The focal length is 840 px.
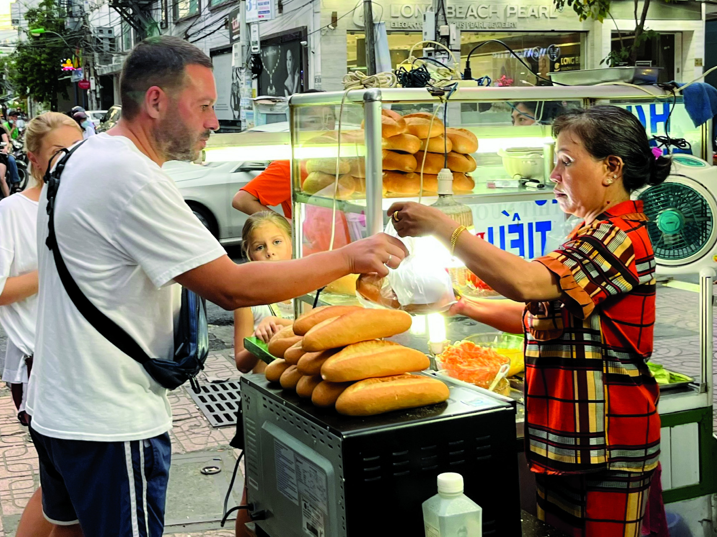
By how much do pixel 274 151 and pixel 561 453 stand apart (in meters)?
2.96

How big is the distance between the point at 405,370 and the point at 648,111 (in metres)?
1.99

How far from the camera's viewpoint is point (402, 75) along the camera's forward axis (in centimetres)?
317

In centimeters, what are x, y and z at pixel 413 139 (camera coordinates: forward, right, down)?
(315, 21, -49)

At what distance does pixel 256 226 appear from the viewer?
4.01 metres

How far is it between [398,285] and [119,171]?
84 centimetres

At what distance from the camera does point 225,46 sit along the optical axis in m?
28.2

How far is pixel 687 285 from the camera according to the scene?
3.49m

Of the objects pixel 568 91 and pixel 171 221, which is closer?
pixel 171 221

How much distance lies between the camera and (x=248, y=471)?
8.58 ft

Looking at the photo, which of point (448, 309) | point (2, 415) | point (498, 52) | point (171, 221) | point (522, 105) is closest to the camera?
point (171, 221)

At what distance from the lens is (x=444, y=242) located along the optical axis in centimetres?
240

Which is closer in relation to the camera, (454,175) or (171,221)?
(171,221)

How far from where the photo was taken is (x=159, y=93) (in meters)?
2.36

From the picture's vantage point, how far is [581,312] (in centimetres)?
237

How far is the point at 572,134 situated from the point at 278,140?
281 centimetres

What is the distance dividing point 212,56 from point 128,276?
2907cm

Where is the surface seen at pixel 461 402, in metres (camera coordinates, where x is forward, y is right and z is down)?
(2.18, 0.27, 0.35)

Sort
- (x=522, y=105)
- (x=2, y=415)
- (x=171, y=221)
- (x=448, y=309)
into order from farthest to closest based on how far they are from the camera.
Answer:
(x=2, y=415), (x=522, y=105), (x=448, y=309), (x=171, y=221)

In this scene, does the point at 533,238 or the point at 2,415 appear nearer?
the point at 533,238

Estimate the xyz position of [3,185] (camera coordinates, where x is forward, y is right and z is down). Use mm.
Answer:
(17438, -7322, -1723)

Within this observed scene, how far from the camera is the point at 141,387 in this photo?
2388 millimetres

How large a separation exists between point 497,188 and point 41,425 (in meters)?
2.02
